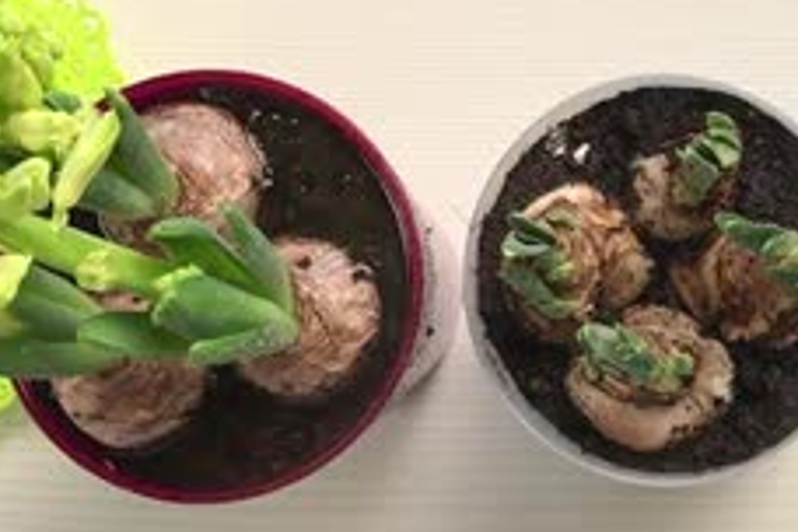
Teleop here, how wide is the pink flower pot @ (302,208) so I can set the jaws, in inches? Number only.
5.5
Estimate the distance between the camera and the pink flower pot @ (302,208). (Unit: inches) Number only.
30.1
